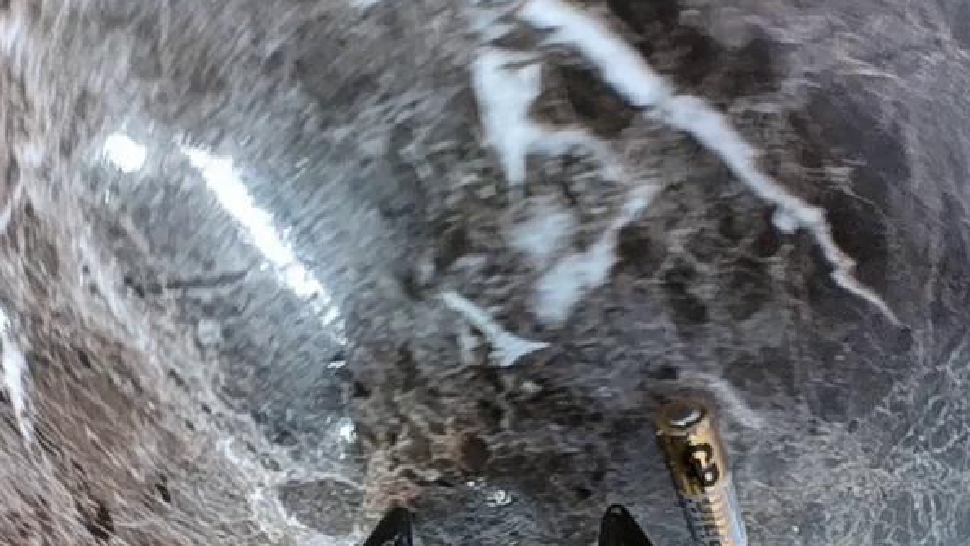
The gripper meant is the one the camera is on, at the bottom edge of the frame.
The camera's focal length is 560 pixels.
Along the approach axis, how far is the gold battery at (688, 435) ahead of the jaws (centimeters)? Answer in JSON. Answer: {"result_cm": 0.8}
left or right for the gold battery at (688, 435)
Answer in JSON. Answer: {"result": "right"}
